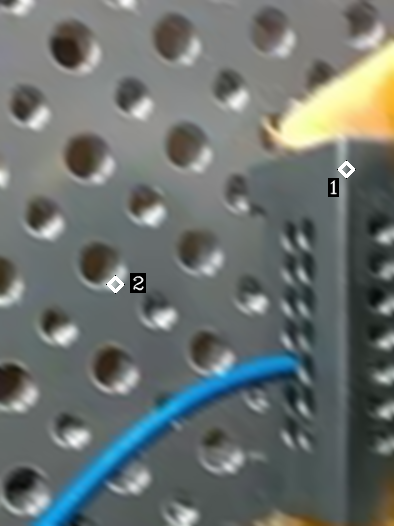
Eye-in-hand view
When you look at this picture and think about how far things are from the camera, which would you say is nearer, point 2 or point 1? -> Point 1.
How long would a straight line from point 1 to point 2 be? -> Around 99mm.
